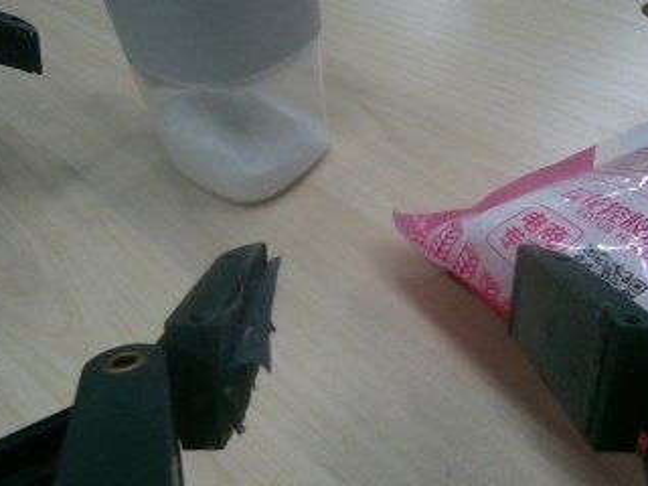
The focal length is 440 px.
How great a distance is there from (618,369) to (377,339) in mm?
112

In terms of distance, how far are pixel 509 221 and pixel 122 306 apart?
6.36 inches

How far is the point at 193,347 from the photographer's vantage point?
0.07 meters

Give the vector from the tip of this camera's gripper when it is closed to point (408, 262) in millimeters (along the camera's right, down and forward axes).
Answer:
(22, 2, 85)

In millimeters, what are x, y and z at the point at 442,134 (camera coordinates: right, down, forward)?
(69, -63, 252)

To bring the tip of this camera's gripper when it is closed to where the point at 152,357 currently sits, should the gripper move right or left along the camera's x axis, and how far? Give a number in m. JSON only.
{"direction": "left", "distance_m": 0.041}

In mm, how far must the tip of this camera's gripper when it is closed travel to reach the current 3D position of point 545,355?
42

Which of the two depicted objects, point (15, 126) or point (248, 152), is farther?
point (15, 126)

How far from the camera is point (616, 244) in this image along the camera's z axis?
132 mm

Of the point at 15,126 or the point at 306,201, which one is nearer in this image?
the point at 306,201

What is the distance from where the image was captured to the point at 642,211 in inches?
5.34

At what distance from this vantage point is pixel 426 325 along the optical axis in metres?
0.18

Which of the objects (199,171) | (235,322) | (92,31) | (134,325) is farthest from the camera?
(92,31)

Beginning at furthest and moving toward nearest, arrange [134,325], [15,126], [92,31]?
[92,31]
[15,126]
[134,325]

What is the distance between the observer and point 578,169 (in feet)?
0.57

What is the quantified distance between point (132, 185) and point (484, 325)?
0.19m

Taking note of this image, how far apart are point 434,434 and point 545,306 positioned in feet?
0.28

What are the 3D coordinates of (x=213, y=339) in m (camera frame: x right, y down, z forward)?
(-0.017, 0.015, 0.068)

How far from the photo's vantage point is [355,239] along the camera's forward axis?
206 millimetres

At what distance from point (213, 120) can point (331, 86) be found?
12.5cm

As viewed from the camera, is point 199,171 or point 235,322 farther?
point 199,171

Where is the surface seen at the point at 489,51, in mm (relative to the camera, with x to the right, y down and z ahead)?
(119, -137, 308)

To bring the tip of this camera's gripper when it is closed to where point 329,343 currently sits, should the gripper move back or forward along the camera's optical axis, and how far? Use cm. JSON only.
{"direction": "forward", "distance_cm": 6.3}

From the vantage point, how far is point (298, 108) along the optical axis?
0.670 feet

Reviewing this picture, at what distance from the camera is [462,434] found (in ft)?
0.49

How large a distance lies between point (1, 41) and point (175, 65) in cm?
11.0

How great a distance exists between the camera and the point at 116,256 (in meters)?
0.21
